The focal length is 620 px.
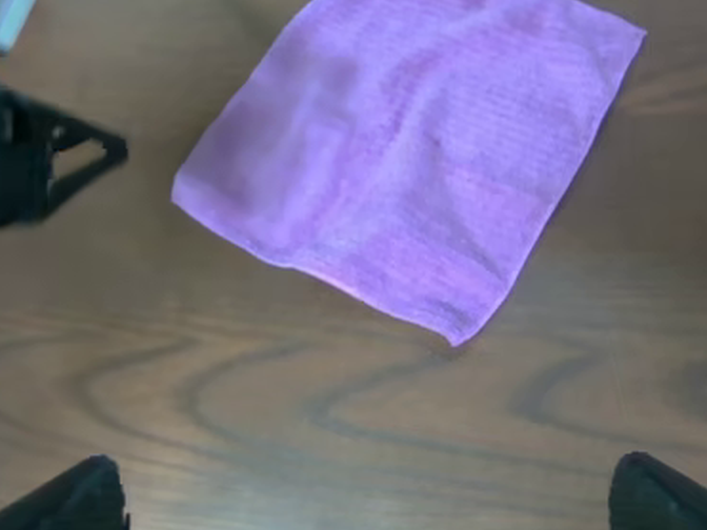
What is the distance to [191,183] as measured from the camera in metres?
0.511

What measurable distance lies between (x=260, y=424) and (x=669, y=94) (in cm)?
37.1

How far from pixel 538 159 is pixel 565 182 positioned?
0.026 metres

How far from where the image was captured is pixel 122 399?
0.454 meters

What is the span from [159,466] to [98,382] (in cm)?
8.6

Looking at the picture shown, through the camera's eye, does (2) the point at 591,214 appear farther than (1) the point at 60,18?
No

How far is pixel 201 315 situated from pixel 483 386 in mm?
214

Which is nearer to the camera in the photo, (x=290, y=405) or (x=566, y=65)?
(x=290, y=405)

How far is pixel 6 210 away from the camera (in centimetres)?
31.5

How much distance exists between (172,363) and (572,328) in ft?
0.927

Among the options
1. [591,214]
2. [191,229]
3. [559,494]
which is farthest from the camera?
[191,229]

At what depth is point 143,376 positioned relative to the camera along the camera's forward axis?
1.503 ft

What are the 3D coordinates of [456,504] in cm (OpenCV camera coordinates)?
(6.2, 14.5, 37.1)

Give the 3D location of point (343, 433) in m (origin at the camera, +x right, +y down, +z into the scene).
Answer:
(-0.006, 0.111, 0.404)

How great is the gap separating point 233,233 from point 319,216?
7.0cm

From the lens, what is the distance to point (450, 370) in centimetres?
40.3

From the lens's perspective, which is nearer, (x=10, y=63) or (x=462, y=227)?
(x=462, y=227)

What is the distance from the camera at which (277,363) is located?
43.5 centimetres

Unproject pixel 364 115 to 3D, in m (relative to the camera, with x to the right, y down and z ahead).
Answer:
(0.009, -0.119, 0.495)

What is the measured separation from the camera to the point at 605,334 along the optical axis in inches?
15.25

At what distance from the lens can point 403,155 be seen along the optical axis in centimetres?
47.2

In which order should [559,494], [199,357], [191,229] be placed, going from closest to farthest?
[559,494] → [199,357] → [191,229]

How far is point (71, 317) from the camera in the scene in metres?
0.495
